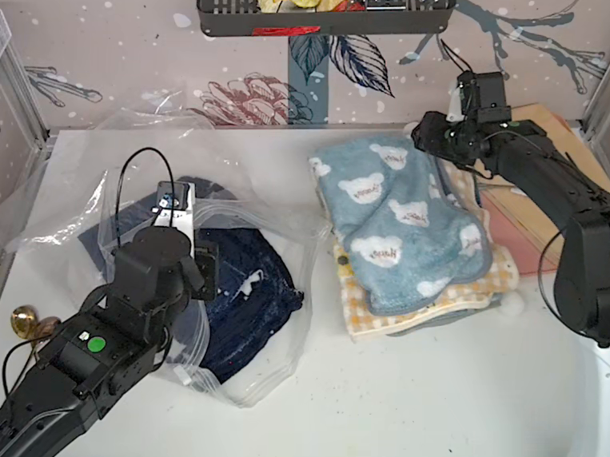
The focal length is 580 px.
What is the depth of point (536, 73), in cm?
120.8
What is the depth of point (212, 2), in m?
0.95
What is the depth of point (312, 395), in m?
0.88
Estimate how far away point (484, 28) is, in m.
1.13
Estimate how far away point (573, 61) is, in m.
1.20
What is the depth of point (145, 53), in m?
1.15
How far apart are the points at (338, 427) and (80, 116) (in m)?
0.82
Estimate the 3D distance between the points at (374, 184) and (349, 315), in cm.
22.0
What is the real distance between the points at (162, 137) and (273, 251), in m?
0.38
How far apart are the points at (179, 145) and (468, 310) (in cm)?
65.8
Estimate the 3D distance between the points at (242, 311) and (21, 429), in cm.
49.1
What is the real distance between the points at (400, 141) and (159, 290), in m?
0.60
